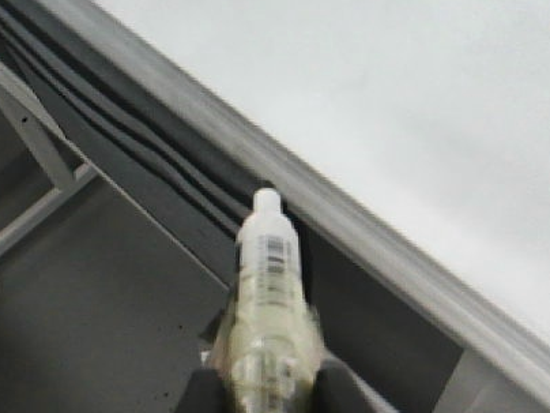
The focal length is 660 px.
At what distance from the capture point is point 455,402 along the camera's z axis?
0.434 m

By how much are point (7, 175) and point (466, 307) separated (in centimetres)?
106.5

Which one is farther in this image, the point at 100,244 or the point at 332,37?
the point at 100,244

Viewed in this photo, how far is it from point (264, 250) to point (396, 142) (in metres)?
0.130

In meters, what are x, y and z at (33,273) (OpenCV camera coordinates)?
(-0.432, 0.120, 1.190)

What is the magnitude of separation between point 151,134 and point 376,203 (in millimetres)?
272

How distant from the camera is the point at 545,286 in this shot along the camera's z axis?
233mm

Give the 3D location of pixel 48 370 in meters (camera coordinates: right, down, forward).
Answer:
(-0.377, 0.272, 1.101)

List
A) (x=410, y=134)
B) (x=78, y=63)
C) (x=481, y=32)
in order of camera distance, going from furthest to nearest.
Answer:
(x=78, y=63) → (x=410, y=134) → (x=481, y=32)

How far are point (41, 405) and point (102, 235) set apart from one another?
0.312m

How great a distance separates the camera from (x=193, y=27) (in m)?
0.304

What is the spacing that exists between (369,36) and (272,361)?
6.68 inches

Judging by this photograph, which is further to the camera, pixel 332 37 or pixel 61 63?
pixel 61 63

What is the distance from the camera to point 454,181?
0.801 ft

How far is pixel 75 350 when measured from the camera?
111.4cm

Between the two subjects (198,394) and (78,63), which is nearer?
(198,394)

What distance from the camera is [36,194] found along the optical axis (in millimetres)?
1210

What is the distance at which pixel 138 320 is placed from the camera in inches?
44.54

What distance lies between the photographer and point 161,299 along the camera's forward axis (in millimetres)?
1147

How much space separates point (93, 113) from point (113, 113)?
4.2 cm

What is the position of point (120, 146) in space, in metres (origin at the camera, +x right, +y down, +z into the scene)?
(-0.136, -0.052, 0.587)

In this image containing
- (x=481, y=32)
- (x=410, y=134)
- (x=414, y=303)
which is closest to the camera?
(x=481, y=32)

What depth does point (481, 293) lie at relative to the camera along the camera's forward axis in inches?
9.83
